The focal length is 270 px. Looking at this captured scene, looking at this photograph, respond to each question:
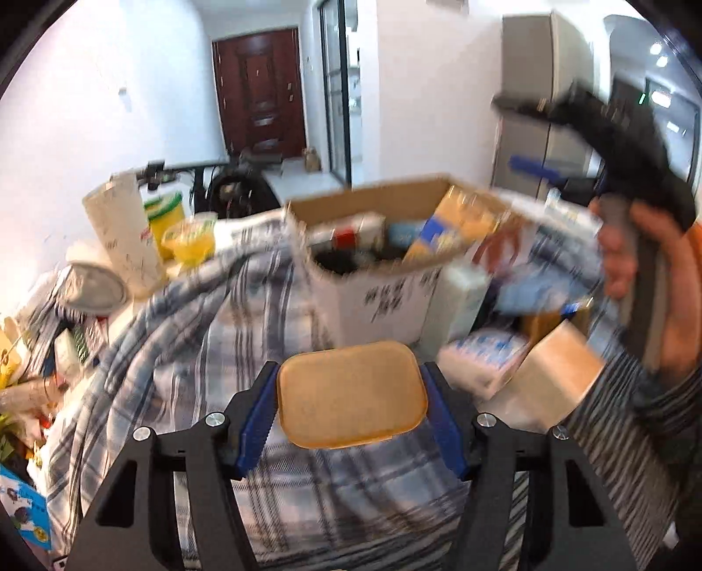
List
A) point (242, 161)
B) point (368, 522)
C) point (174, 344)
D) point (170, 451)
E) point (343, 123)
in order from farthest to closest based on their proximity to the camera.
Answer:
point (343, 123) > point (242, 161) > point (174, 344) > point (368, 522) > point (170, 451)

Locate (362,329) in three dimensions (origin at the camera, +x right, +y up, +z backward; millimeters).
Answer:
(8, -23, -191)

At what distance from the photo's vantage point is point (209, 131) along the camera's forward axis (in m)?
2.25

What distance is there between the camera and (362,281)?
163mm

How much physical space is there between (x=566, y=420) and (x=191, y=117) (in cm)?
265.5

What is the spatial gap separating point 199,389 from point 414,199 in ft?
0.95

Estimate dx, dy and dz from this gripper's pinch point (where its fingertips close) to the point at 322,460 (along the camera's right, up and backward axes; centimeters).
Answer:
(-1.8, -7.0, -1.9)

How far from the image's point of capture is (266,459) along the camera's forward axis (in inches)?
5.81

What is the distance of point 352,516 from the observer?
0.409 feet

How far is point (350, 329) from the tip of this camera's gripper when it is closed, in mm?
56

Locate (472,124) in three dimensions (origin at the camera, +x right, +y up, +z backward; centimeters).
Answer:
(79.4, 111.9, -136.6)

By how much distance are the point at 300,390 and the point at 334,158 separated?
3.04m

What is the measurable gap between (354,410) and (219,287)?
252 millimetres

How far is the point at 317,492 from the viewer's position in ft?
0.45

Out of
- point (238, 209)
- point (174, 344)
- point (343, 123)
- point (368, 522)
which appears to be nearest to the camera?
point (368, 522)

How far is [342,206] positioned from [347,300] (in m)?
0.14

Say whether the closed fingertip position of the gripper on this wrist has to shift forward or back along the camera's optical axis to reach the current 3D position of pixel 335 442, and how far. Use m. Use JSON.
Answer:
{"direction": "back", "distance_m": 0.040}

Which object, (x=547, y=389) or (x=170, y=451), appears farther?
(x=547, y=389)

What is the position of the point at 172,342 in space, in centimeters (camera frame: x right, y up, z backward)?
(-16.8, -4.3, -21.1)

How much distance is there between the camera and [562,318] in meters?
0.18

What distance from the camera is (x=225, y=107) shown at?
2.74 m

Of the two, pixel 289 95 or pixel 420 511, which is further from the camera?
pixel 289 95

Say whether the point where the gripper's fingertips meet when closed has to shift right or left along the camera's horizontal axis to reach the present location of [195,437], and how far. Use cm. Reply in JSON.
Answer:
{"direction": "left", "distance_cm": 4.5}

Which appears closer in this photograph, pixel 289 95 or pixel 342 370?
pixel 342 370

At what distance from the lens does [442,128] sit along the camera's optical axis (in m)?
1.35

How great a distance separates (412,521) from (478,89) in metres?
1.99

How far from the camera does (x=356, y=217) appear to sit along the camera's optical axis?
0.902 ft
